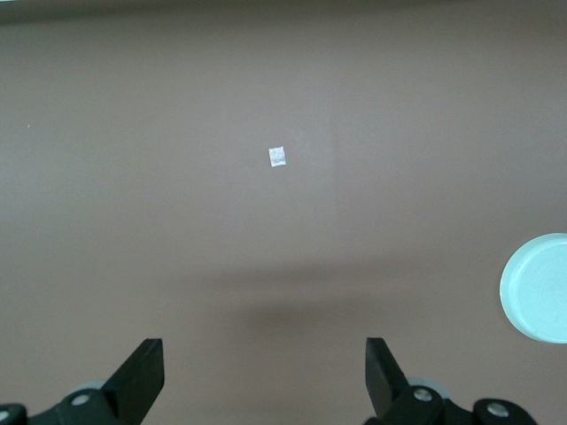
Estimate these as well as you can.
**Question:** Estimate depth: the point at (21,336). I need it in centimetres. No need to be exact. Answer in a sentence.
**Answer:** The camera sees the point at (21,336) at a depth of 59 centimetres.

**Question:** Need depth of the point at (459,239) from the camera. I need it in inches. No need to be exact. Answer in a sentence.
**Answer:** The distance between the lens and the point at (459,239) is 22 inches.

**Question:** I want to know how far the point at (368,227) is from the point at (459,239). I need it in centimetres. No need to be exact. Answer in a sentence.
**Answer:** As the crow flies, the point at (368,227) to the point at (459,239) is 15 centimetres.

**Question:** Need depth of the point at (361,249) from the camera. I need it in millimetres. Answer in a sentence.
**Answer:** Measured from the camera, the point at (361,249) is 561 millimetres away.

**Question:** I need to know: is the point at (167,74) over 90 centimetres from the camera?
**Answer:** No

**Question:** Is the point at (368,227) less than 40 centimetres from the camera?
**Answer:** No

